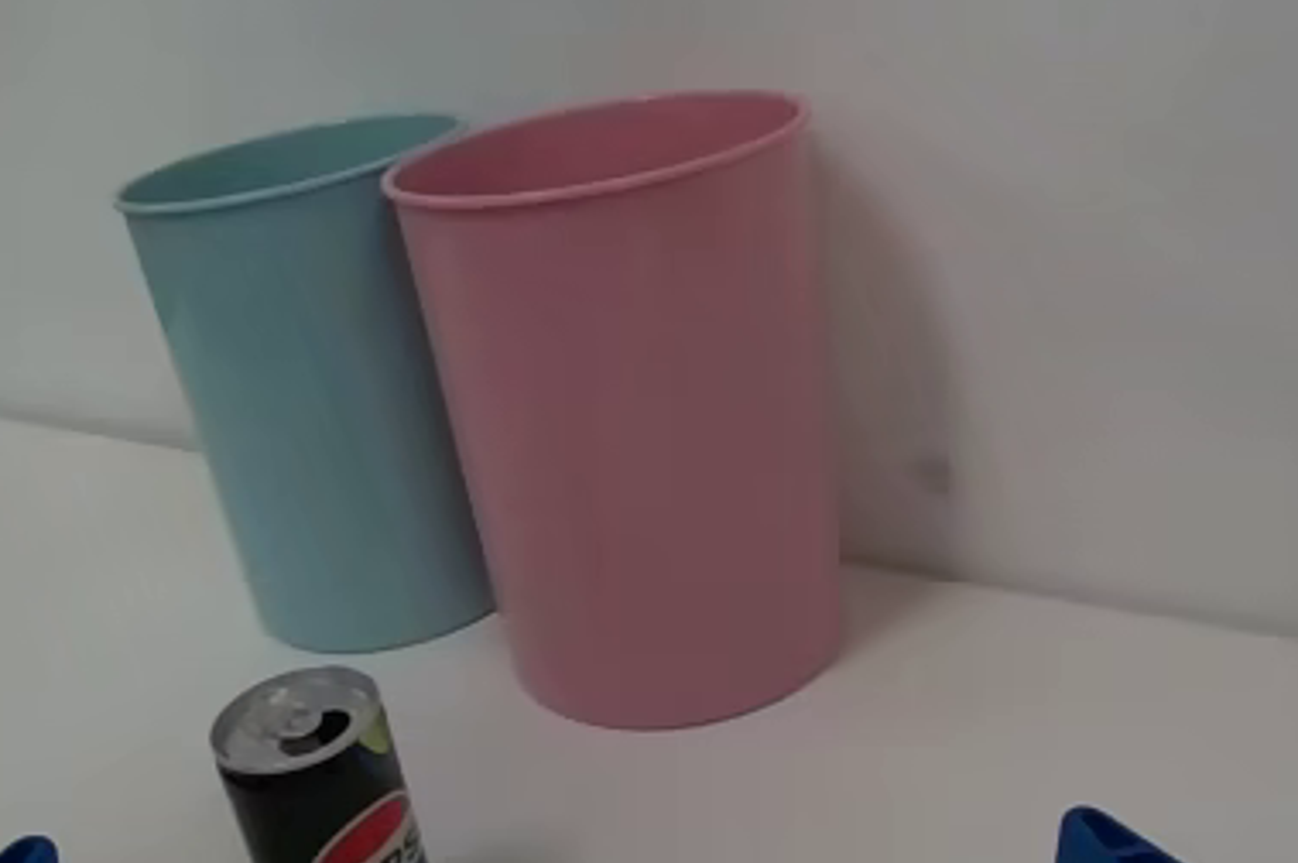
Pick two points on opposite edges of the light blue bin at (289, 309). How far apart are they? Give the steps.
Physical size ≈ 26.0 cm
Edges: (285, 135), (324, 647)
Size in pixels = sqrt((324 - 285)^2 + (647 - 135)^2) = 513 px
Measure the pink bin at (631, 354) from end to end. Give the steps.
Physical size ≈ 25.9 cm
Edges: (592, 107), (648, 724)
Size in pixels = sqrt((648 - 592)^2 + (724 - 107)^2) = 620 px
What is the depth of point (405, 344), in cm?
57.6
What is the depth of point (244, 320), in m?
0.562
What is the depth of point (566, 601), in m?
0.524
